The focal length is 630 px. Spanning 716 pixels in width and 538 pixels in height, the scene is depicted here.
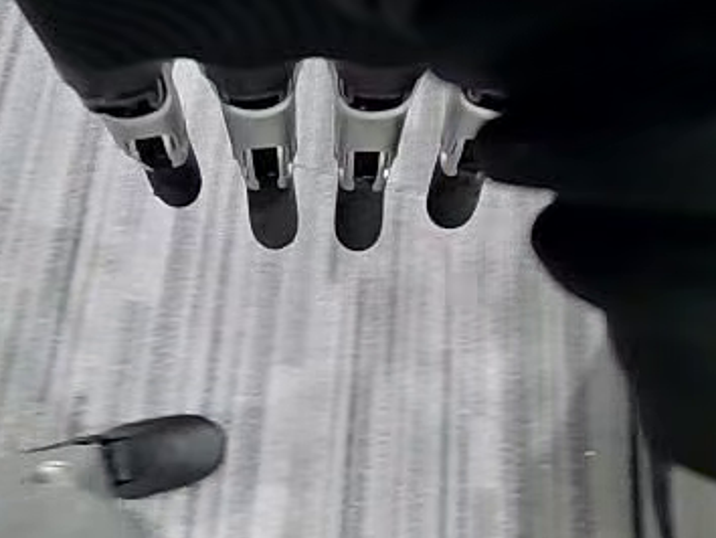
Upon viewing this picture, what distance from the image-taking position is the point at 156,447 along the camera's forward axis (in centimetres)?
51.8

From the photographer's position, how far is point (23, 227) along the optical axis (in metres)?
0.58

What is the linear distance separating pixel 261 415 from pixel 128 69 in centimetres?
53.0

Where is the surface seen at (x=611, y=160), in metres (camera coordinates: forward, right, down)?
(0.062, 0.024, -0.010)

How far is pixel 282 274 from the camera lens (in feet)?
2.10

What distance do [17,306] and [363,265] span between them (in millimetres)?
333

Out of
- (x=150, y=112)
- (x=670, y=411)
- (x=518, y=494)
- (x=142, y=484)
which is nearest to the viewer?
(x=670, y=411)

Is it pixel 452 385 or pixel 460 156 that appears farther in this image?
pixel 452 385

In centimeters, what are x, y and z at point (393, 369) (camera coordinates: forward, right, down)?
(64.3, 3.6, 10.3)

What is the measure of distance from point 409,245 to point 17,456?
0.43 meters

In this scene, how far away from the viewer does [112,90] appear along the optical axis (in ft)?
0.36

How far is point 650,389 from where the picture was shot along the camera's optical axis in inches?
2.98

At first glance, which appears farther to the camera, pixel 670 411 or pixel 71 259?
pixel 71 259

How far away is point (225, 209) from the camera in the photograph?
0.64 metres

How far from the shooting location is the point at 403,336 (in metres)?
0.66

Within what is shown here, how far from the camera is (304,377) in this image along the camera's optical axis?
616 mm

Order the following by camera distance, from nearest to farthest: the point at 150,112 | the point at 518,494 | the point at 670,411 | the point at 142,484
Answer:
the point at 670,411 → the point at 150,112 → the point at 142,484 → the point at 518,494

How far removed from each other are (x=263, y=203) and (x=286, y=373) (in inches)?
19.00

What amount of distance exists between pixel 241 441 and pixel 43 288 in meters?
0.23

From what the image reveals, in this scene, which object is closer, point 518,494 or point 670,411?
point 670,411

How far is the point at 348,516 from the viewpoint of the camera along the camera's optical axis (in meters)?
0.59

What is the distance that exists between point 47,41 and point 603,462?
2.287ft

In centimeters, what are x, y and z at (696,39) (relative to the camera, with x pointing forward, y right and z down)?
(5.4, 2.7, -1.8)
